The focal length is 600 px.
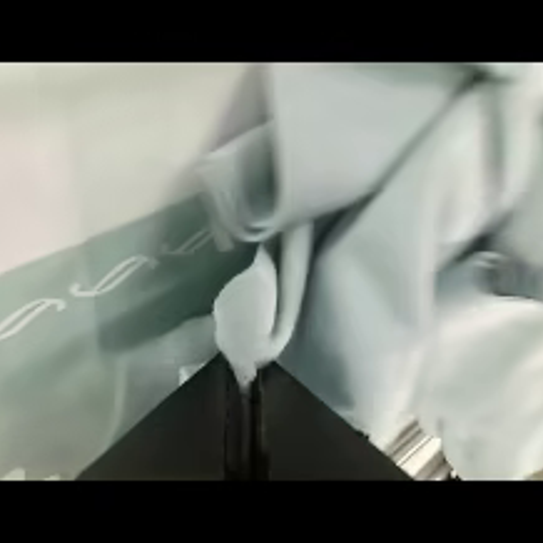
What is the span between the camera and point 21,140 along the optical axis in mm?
151

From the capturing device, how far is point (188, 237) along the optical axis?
215mm

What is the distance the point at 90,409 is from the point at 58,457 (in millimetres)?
23

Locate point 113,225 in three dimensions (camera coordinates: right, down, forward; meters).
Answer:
(-0.050, -0.015, 0.189)

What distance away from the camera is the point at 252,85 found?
0.192 m

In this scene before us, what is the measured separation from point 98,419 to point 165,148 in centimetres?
11.6

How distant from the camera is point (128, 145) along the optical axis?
0.174 metres

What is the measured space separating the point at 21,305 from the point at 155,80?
3.14 inches

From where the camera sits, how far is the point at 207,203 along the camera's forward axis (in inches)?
8.34

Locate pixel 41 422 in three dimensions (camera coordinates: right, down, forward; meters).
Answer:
(-0.085, 0.056, 0.218)

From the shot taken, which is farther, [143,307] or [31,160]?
[143,307]

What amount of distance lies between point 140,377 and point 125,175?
9.3 centimetres

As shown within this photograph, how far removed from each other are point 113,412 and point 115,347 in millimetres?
34

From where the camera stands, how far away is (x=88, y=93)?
154 mm

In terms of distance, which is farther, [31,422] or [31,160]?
[31,422]

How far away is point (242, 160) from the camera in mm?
204

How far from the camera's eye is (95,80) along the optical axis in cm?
15.3

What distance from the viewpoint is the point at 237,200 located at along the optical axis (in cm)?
21.0

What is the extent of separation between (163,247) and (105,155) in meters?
0.047

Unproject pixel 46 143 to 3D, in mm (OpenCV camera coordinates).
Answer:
(-59, -34, 156)
